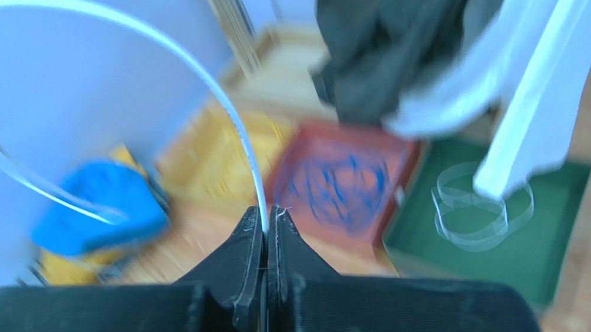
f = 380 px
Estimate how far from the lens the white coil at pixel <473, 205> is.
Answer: 21.6 inches from the camera.
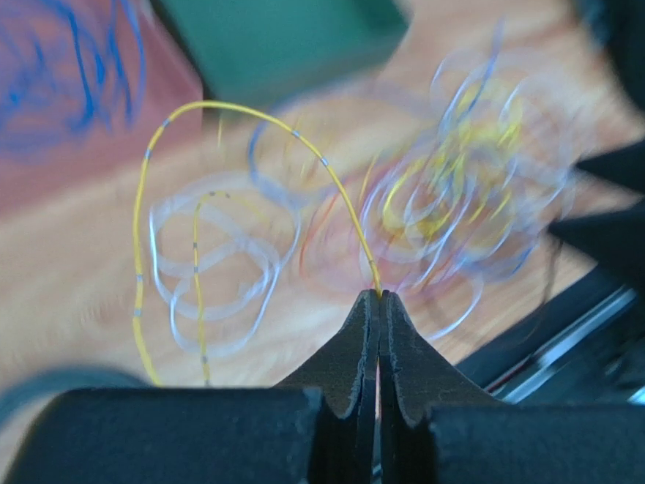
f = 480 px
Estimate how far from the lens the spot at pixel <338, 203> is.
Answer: 16.3 inches from the camera.
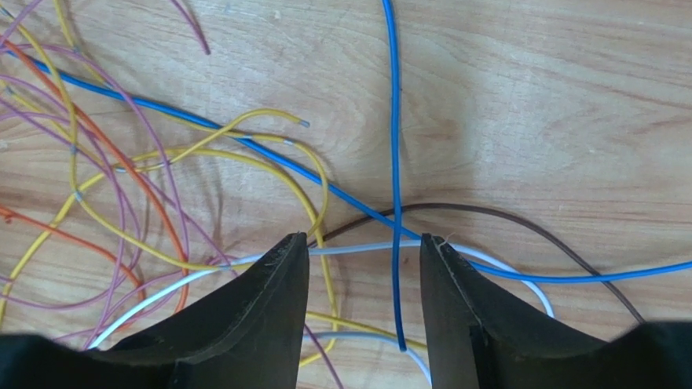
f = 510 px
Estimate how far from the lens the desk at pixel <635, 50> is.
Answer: 5.6 inches from the camera.
